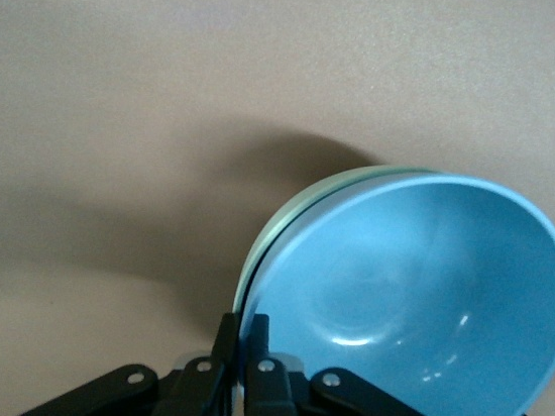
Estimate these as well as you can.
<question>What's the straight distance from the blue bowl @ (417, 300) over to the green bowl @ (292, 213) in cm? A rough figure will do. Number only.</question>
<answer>9</answer>
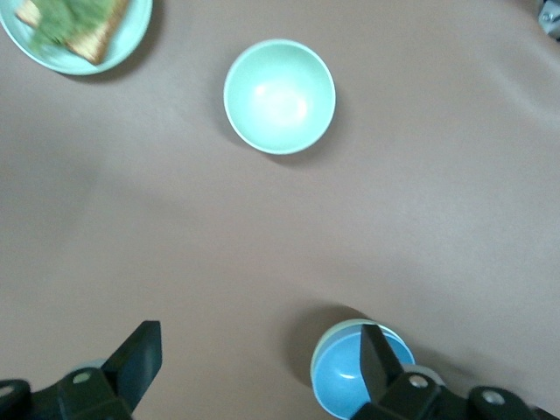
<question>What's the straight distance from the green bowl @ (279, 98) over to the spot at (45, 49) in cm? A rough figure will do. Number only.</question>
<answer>31</answer>
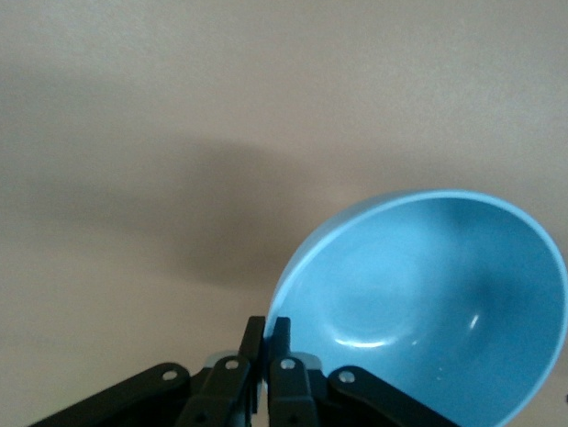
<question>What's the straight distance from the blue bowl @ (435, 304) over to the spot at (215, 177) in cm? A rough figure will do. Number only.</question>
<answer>21</answer>
